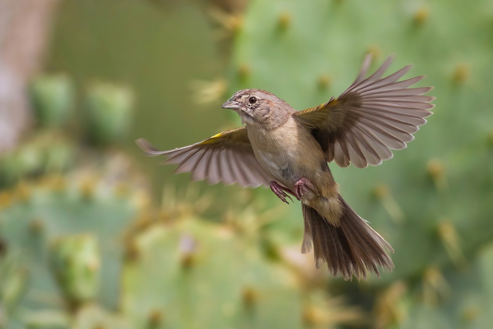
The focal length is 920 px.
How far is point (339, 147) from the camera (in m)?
0.56
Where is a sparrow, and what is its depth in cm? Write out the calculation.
Location: (308, 156)
Edge pixels: (148, 153), (411, 138)
Apparent span = sqrt((411 - 148)**2 + (153 - 138)**2) = 263 px
Physical span ~ 15.5 cm
Distance from the camera = focal length * physical span / apparent span = 920 * 15.5 / 263 = 54.2 cm
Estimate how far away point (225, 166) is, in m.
0.63
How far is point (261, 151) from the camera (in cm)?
51.7
